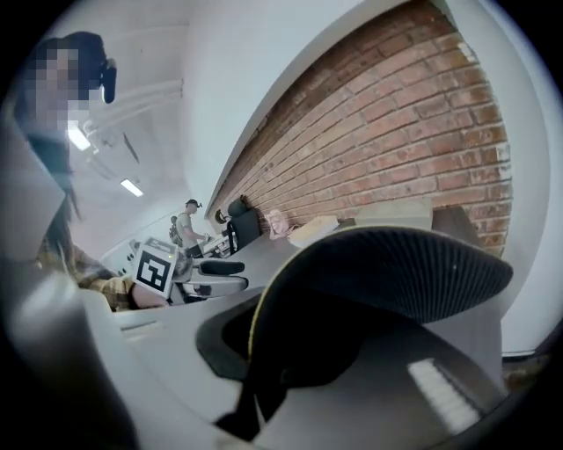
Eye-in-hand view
[request] Where along the depth axis is the spot at pixel 203,186, counting from the camera in centimetres?
[reply] ~198.8 cm
[request] In terms of distance to the camera, which is greater: the spot at pixel 167,176 or the spot at pixel 174,286?
[reply] The spot at pixel 167,176
[request] distance from camera to the spot at pixel 176,294 in centimetres?
[reply] ~16.0 cm
[request] Roughly how far is the spot at pixel 367,187 from the spot at pixel 167,176 in the actual scene in centimetres?
[reply] ~500.0 cm
[request] camera to the spot at pixel 256,273 distance pls
(Unit: centimetres)
[reply] ~54.2 cm
[request] Compute the norm of the vector from the spot at pixel 256,273 to the spot at pixel 174,286. (Unit: centimetres)
[reply] ~40.6 cm
